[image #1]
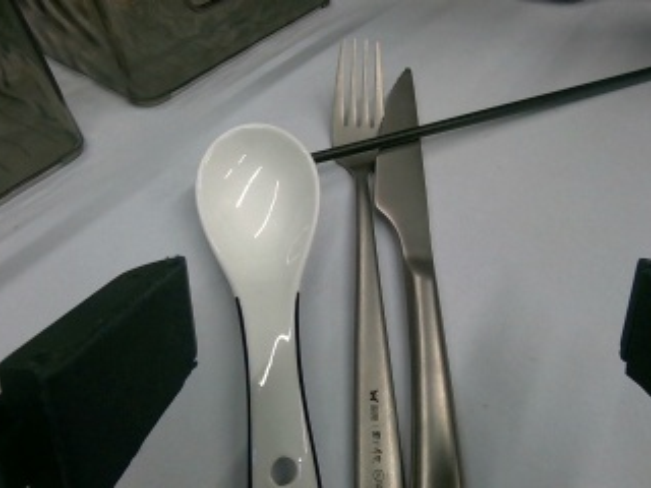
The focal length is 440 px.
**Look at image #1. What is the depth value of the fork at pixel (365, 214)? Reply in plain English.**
Along the camera's viewing axis, the fork at pixel (365, 214) is 0.164m out.

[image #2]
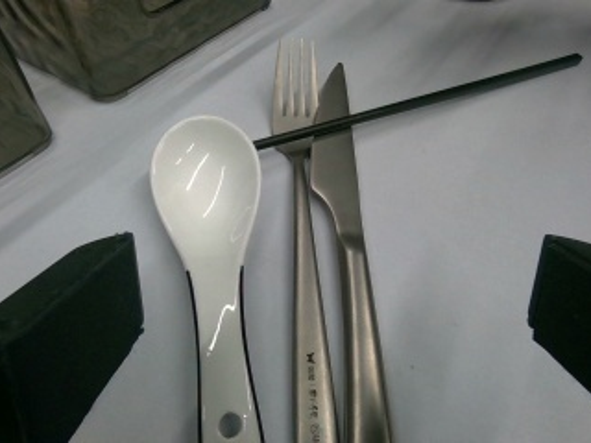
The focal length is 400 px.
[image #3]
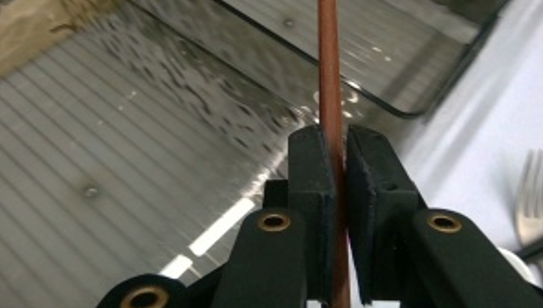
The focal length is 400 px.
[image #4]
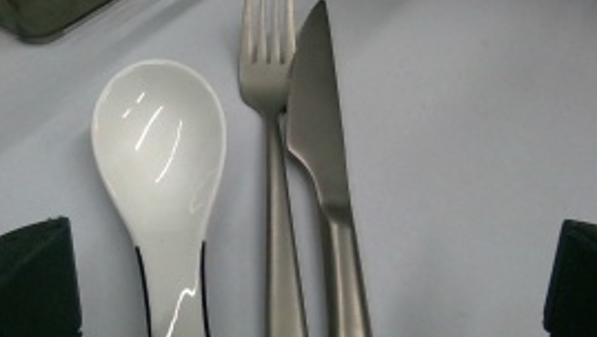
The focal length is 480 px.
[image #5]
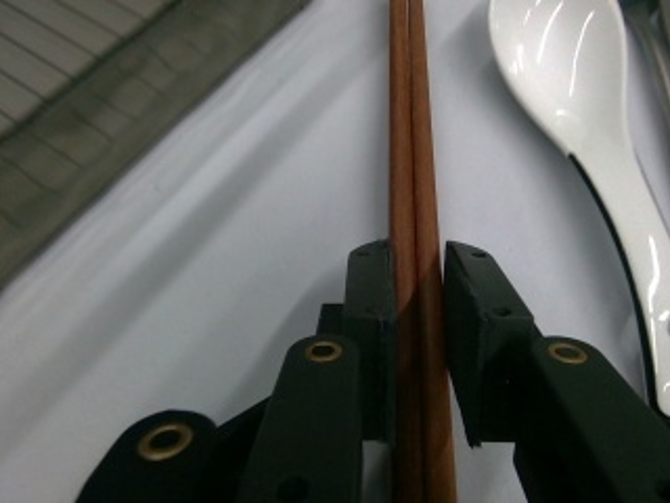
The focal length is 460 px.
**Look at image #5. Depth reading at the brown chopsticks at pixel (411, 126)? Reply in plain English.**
From the lens, the brown chopsticks at pixel (411, 126) are about 0.125m away.

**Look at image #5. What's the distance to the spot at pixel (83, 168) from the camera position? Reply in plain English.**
The spot at pixel (83, 168) has a depth from the camera of 0.118m.

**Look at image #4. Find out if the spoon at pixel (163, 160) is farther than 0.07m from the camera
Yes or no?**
yes

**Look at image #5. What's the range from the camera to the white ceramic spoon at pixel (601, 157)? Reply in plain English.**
From the look of it, the white ceramic spoon at pixel (601, 157) is 0.113m from the camera.

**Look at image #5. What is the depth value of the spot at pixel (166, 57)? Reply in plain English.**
In camera coordinates, the spot at pixel (166, 57) has a depth of 0.120m.

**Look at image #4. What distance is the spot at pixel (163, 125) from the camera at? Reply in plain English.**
The range from the camera to the spot at pixel (163, 125) is 0.154m.

